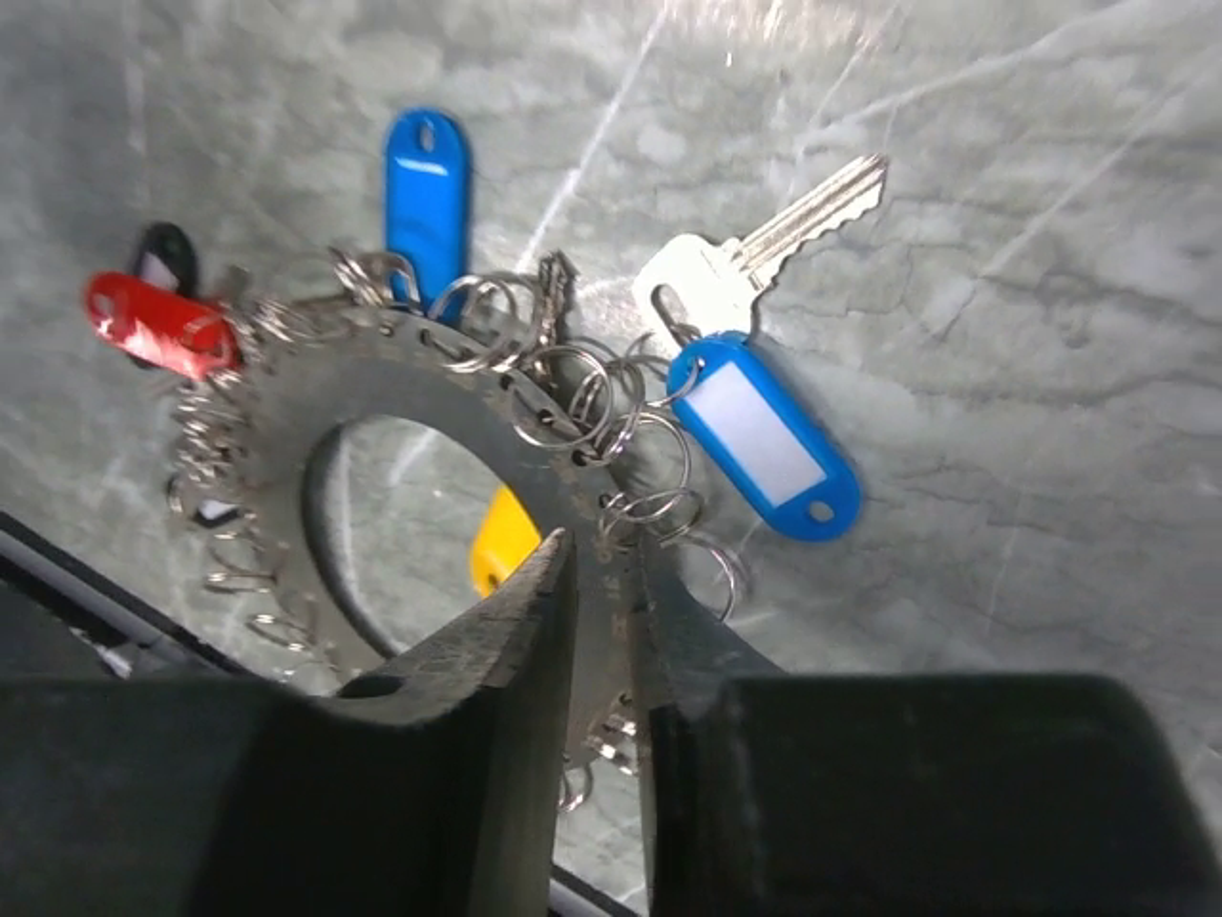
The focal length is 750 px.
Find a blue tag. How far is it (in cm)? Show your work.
Position in the image: (739, 411)
Opposite edges: (686, 346), (839, 534)
Span in the image = √((839 - 686)² + (534 - 346)²) = 242 px
Physical span ≈ 4.9 cm
Depth = focal length · physical span / span in the image = 750 · 4.9 / 242 = 15.2 cm
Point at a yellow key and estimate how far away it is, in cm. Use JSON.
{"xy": [506, 539], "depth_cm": 18.9}
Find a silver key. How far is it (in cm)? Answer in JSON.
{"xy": [715, 281], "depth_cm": 14.7}
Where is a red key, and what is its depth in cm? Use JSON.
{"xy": [176, 333], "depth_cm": 20.8}
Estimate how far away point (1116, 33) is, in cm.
11.0
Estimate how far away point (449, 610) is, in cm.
21.2
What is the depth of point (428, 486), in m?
0.20
